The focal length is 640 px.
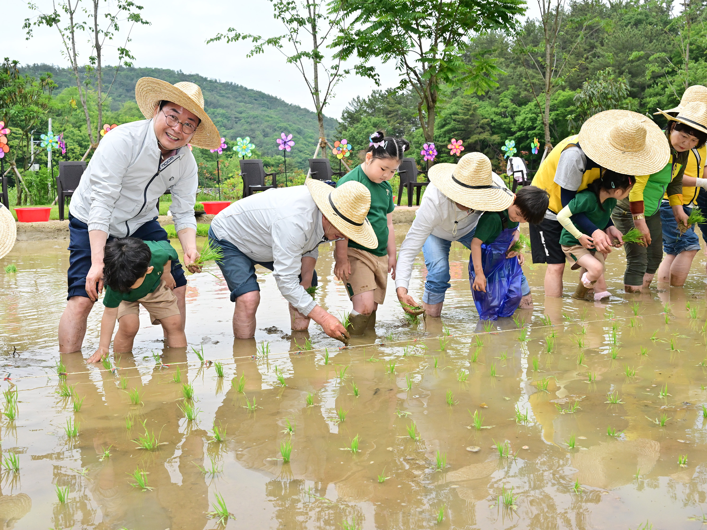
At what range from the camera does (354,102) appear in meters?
45.6

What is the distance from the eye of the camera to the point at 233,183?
2200cm

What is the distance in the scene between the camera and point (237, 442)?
283 cm

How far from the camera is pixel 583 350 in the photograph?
4196mm

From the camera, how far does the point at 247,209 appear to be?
4599mm

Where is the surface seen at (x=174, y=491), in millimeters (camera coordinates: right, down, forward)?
(-669, 845, 2374)

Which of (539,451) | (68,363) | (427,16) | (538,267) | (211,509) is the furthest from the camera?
(427,16)

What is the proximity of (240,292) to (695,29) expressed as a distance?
27240 mm

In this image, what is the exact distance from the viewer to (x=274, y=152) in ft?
130

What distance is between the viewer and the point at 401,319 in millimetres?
5394

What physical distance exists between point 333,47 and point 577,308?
37.6ft

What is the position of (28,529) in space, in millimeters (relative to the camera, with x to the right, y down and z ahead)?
(-1097, 892, 2145)

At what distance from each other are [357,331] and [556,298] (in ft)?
6.91

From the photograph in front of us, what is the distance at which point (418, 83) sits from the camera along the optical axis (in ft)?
53.2

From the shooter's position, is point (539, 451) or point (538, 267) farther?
point (538, 267)

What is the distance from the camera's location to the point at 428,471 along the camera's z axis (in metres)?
2.51

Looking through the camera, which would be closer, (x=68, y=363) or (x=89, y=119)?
(x=68, y=363)

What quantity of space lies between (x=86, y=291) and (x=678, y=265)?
5.40 metres

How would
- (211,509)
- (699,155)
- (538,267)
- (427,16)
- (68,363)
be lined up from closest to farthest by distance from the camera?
1. (211,509)
2. (68,363)
3. (699,155)
4. (538,267)
5. (427,16)

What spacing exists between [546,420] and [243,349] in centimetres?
224

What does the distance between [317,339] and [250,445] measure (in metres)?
2.02

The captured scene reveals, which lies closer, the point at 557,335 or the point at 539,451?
the point at 539,451

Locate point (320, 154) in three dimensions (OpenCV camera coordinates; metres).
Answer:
(-0.85, -2.86, 16.59)
